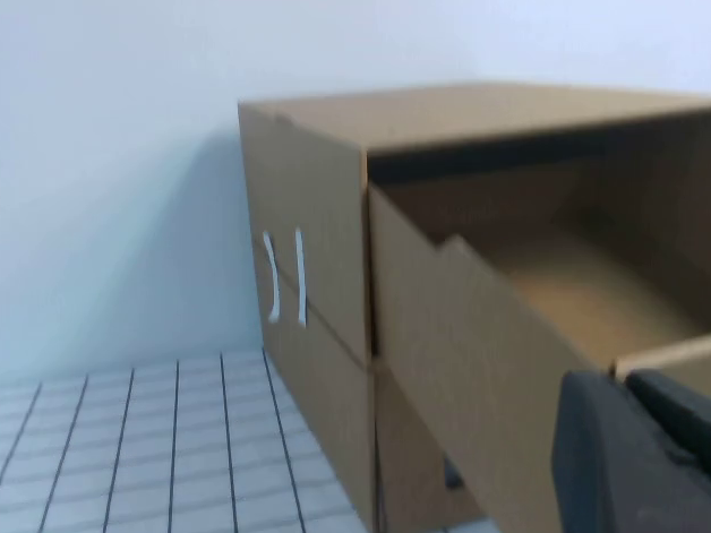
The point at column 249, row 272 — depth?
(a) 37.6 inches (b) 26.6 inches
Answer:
(b)
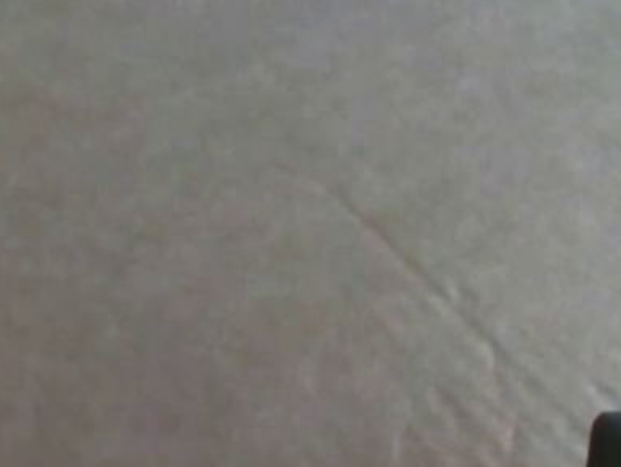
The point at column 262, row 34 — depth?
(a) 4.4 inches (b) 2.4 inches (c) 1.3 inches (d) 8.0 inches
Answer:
(d)
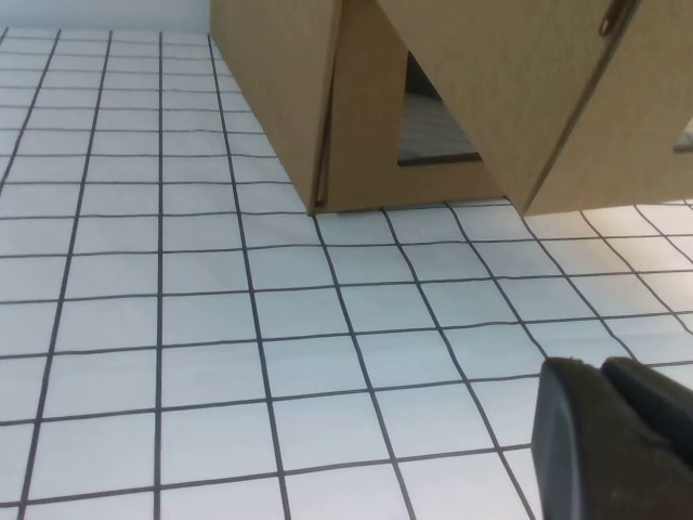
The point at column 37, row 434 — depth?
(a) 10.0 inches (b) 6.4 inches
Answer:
(a)
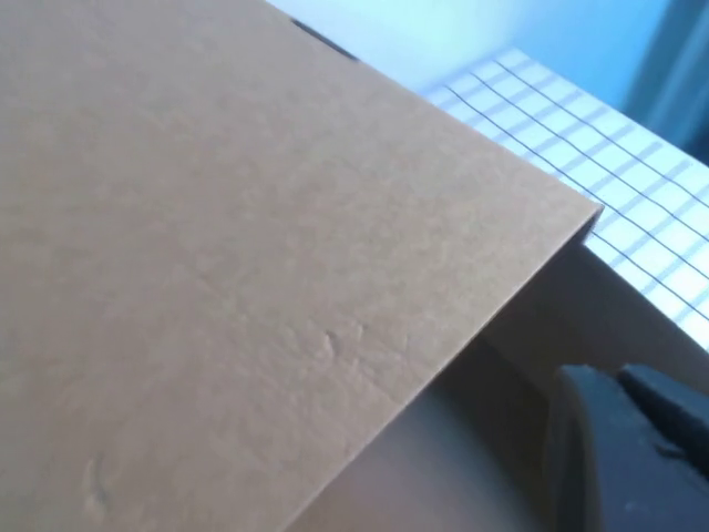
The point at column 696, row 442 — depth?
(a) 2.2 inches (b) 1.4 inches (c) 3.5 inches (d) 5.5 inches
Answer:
(c)
